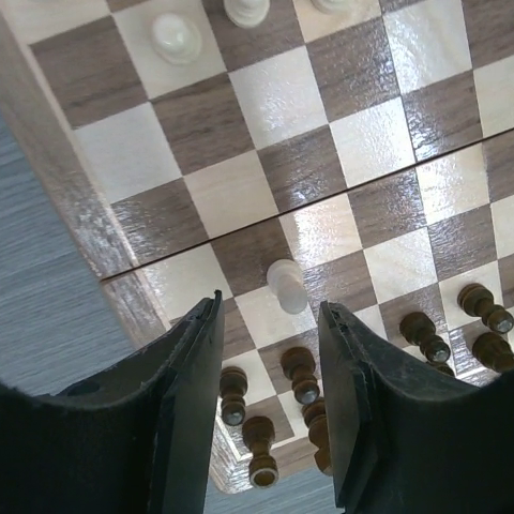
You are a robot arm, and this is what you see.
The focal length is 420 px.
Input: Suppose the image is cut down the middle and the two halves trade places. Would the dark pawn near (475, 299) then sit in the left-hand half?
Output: Yes.
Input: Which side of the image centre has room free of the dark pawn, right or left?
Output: Left.
